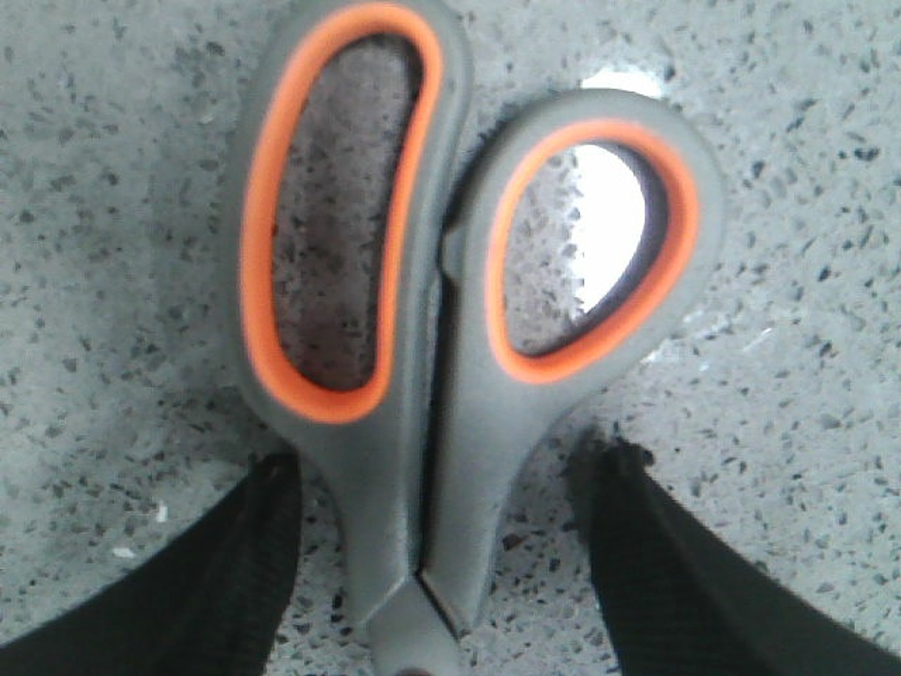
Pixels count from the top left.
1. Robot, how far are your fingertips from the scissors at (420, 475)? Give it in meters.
0.007 m
